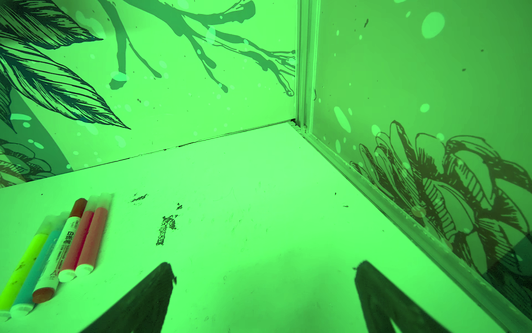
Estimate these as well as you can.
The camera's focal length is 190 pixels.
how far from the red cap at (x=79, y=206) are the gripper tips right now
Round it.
I'd put it at 34 cm.
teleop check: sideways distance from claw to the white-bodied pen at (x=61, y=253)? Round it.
Close to 24 cm to the left.
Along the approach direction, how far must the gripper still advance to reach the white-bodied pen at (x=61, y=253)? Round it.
Approx. 10 cm.
